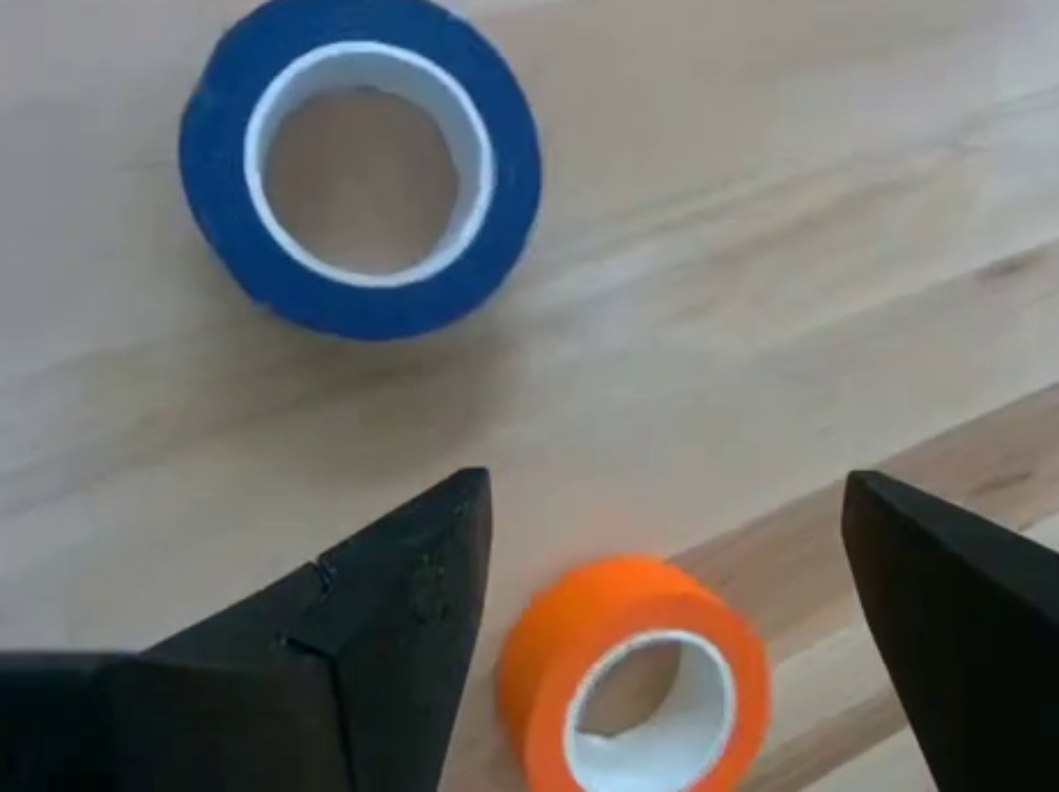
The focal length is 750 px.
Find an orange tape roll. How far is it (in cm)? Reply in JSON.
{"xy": [623, 607], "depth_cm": 16.1}
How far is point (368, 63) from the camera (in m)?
0.129
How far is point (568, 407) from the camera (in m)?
0.175
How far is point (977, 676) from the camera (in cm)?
7.5
